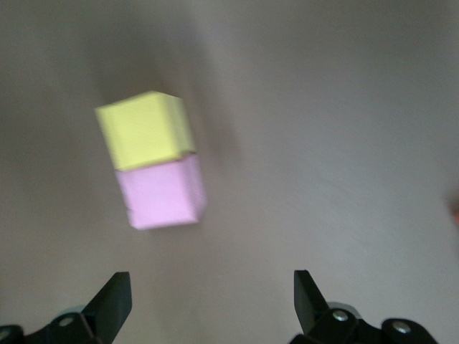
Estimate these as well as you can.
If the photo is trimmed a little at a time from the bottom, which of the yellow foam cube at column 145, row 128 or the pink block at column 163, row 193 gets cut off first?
the pink block
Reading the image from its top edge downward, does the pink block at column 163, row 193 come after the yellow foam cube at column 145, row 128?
yes
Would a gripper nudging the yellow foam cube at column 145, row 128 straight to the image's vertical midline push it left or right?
right
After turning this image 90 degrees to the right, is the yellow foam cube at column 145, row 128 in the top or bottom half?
top
